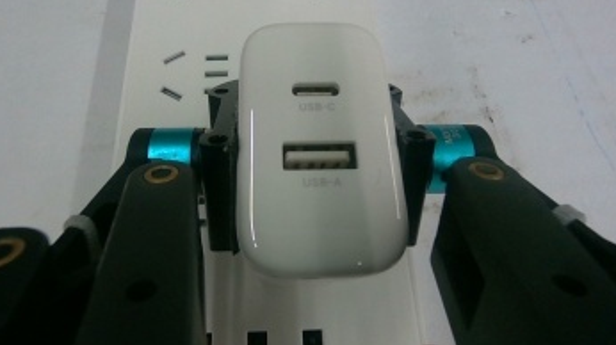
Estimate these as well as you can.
Query: Planning a pinch grasp on the white charger: how wide is it? Answer in cm. Leave out the unit.
Result: 3
Query: Camera-to-white charger range? Answer in cm. Leave out the unit.
Result: 8
